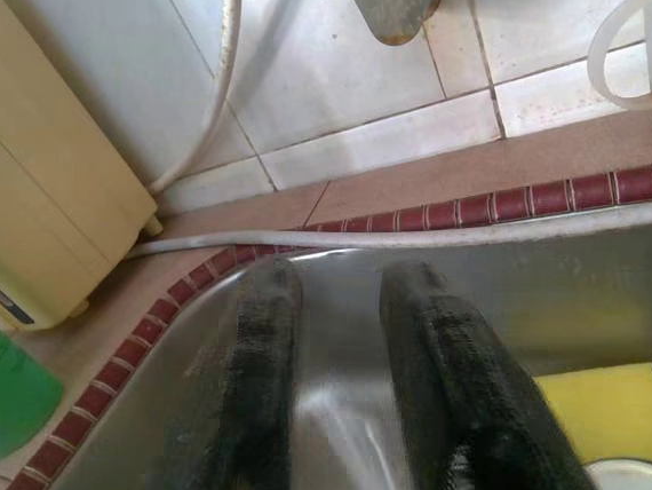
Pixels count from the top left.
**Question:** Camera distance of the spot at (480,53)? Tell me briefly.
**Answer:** The spot at (480,53) lies at roughly 11.1 inches from the camera.

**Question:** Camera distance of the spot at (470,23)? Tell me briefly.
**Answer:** The spot at (470,23) lies at roughly 10.8 inches from the camera.

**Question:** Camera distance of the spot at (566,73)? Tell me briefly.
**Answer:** The spot at (566,73) lies at roughly 10.8 inches from the camera.

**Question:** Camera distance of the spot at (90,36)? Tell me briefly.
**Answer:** The spot at (90,36) lies at roughly 14.2 inches from the camera.

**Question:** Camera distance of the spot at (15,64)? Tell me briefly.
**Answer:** The spot at (15,64) lies at roughly 13.0 inches from the camera.

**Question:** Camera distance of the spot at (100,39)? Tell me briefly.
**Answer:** The spot at (100,39) lies at roughly 14.2 inches from the camera.

